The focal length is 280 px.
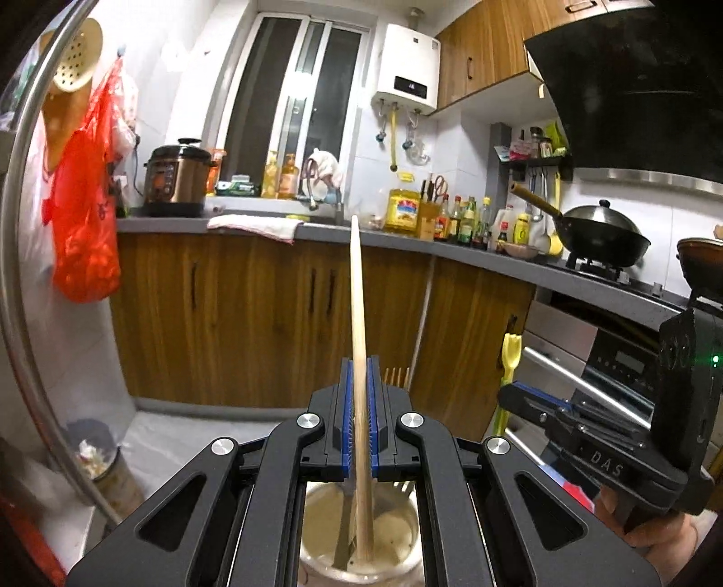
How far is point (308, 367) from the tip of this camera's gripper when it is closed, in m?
0.908

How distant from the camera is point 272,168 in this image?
4.142 ft

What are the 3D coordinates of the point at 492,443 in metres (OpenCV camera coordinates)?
(0.038, 0.042, 0.067)

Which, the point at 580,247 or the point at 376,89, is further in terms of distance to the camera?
the point at 376,89

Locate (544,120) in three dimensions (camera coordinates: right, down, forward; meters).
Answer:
(0.869, -0.854, 0.912)

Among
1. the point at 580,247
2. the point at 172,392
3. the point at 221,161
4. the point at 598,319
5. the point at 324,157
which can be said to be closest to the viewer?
the point at 598,319

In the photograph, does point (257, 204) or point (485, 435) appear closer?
point (485, 435)

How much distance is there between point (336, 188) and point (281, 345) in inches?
29.90

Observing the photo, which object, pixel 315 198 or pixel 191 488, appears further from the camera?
pixel 315 198

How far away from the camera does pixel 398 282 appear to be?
0.997 metres

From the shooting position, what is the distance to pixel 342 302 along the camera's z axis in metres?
0.955

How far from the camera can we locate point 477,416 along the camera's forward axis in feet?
2.367

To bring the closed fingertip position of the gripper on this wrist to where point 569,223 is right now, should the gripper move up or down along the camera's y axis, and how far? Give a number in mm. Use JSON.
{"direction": "up", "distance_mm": 243}

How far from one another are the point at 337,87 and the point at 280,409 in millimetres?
1775

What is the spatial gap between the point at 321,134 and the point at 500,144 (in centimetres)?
100.8

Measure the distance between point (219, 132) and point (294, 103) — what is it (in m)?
0.460

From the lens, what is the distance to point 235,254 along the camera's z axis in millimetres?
801

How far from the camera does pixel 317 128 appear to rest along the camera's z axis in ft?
4.574

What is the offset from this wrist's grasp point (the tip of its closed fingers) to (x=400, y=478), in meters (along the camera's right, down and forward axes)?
(0.011, 0.016, -0.064)

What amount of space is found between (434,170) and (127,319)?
5.347 ft

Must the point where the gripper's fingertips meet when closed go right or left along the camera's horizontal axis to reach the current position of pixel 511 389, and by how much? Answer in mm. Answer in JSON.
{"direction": "right", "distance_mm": 99}

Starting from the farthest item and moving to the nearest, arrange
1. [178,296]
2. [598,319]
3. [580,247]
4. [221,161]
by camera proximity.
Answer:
[221,161]
[178,296]
[580,247]
[598,319]

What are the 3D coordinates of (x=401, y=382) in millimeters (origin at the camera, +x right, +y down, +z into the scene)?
(166, 351, 1131)

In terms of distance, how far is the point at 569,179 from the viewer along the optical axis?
0.880 metres

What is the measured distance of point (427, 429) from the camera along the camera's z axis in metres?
0.074

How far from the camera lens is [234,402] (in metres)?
0.945

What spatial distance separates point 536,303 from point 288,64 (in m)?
1.767
